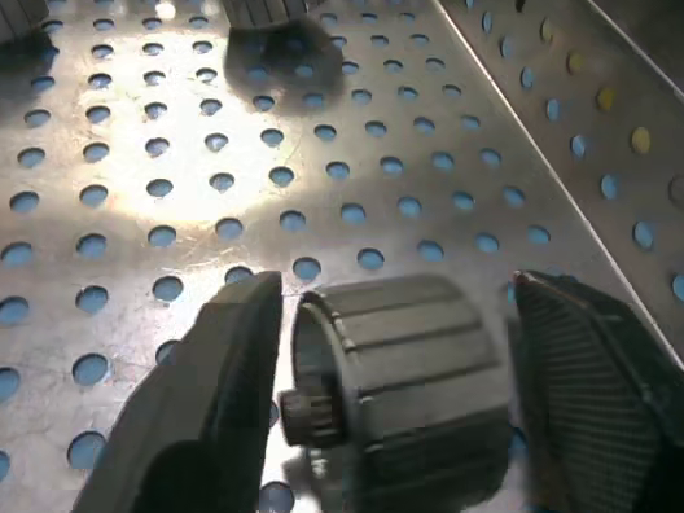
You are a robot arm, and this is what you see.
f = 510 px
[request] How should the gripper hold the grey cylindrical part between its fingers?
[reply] Grip it firmly from opposite sides.
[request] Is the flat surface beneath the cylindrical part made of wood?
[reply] No, it is metal.
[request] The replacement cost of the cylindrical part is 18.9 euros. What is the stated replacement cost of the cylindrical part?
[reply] 18.9 euros
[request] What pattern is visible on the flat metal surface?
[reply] The metal surface has a regular pattern of round holes.
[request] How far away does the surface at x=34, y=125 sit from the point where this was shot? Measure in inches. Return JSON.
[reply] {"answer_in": 5.8}
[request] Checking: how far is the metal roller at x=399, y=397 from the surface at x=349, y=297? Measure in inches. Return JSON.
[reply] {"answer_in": 0.8}
